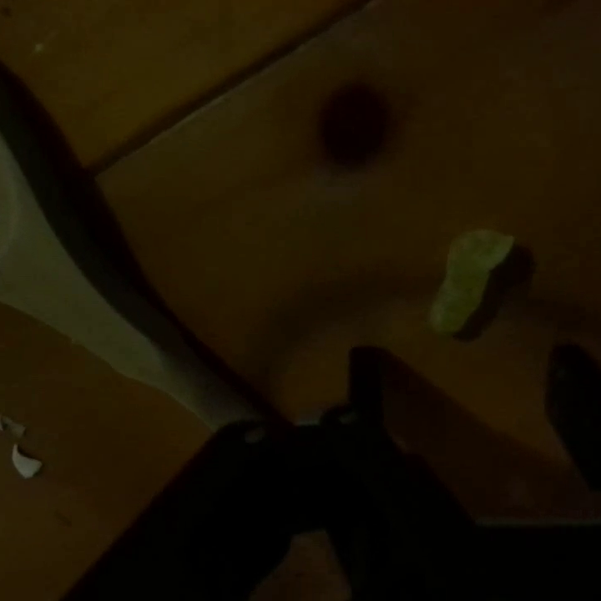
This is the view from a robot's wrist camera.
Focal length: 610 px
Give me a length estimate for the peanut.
The longest visible dimension of the peanut is 3.0 cm.

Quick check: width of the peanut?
The width of the peanut is 1.2 cm.

